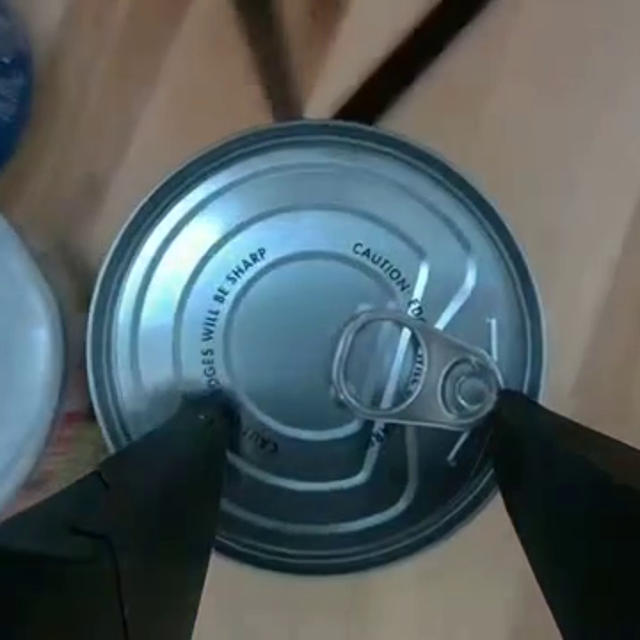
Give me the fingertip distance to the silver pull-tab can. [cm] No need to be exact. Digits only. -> 2
